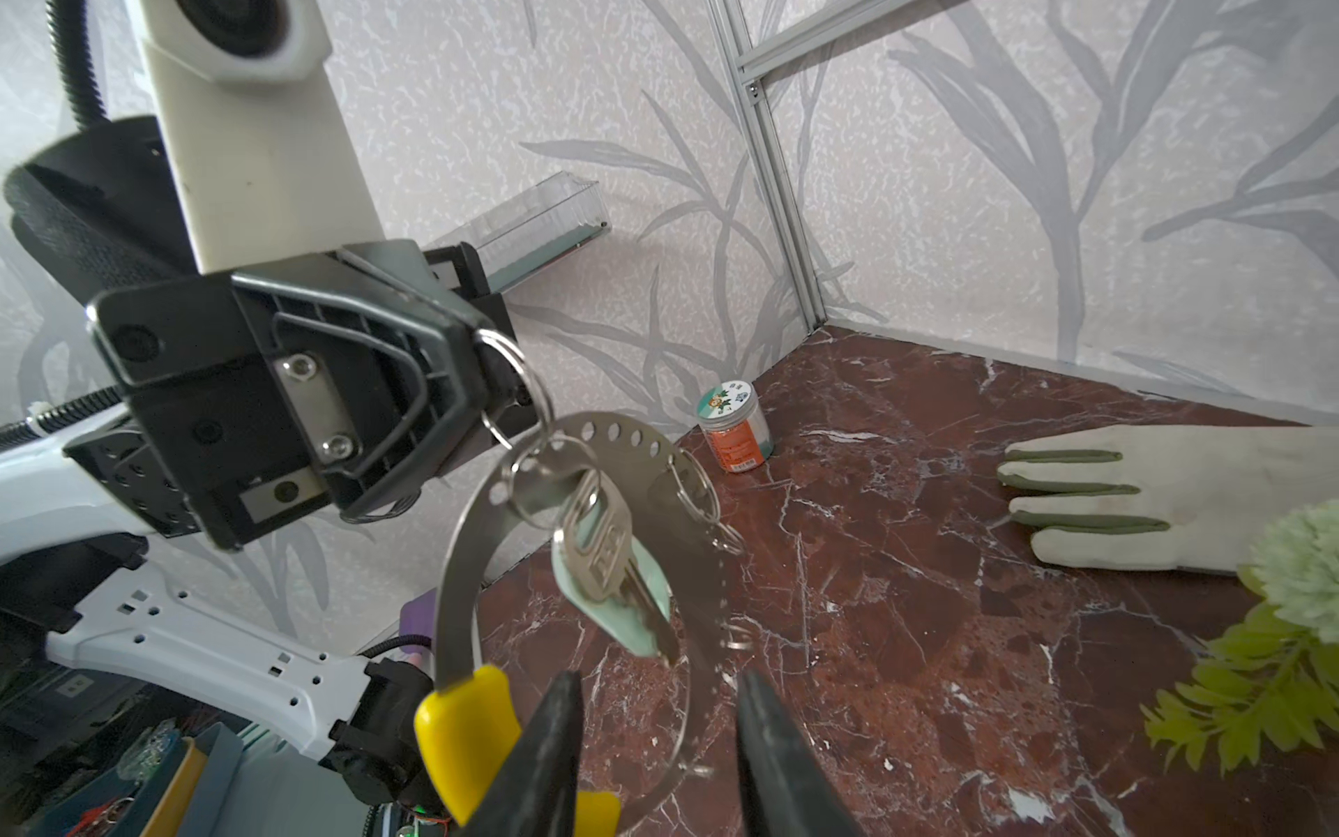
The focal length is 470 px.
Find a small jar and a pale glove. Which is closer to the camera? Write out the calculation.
Small jar: at (732, 420), depth ≈ 59.4 cm
Pale glove: at (1164, 498), depth ≈ 36.5 cm
Depths: 36.5 < 59.4
Closer to the camera: pale glove
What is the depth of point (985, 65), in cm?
45.9
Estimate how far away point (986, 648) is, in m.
0.359
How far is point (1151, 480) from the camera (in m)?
0.378
